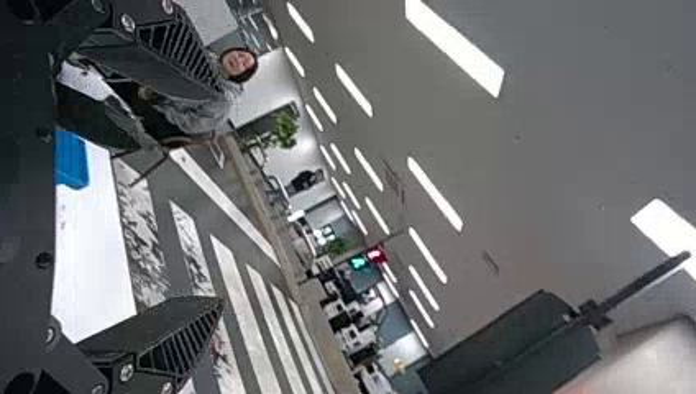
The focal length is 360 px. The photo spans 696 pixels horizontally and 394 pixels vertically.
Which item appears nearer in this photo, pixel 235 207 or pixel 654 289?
pixel 654 289

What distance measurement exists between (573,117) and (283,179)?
310.44 inches

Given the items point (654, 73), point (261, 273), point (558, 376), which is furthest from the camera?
point (261, 273)

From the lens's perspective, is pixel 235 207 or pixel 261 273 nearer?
pixel 261 273

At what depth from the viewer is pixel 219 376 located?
2440 millimetres

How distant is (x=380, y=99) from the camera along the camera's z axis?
5.199 metres

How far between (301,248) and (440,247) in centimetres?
379.1

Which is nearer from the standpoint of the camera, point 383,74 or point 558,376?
point 558,376

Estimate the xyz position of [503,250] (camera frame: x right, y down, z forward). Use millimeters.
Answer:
(1626, 599, 3866)

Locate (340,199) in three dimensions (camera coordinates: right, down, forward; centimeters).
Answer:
(-36.5, 11.6, 1009.4)

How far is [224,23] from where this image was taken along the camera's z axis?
171.2 centimetres

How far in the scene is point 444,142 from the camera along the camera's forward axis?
3.960 metres

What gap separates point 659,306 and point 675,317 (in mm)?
101

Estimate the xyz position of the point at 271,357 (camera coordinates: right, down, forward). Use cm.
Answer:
(-84.8, 167.7, 367.8)

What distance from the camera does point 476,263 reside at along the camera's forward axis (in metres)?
4.745

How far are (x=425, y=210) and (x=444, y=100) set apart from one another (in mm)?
2439

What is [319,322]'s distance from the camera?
7.122 meters

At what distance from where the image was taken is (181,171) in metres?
4.031

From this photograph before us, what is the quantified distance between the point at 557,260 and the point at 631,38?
1.930 meters

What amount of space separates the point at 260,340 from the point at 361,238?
21.759ft

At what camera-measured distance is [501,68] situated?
2.464 meters

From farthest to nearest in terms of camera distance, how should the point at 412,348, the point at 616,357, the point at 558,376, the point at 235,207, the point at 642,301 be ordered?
the point at 412,348 > the point at 235,207 > the point at 642,301 > the point at 616,357 > the point at 558,376

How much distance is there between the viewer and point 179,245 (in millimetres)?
2940
